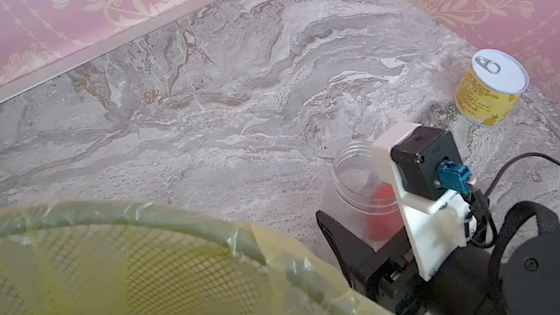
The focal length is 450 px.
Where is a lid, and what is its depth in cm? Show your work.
Position in the image: (498, 68)
Edges: (473, 58), (527, 85)
Apparent span = √((527 − 473)² + (85 − 58)²) = 60 px
Real span ≈ 7.5 cm
Depth = focal length × real span ÷ apparent span = 450 × 7.5 ÷ 60 = 56.2 cm
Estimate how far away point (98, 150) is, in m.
0.477
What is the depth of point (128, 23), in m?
0.612
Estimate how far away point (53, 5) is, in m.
0.518
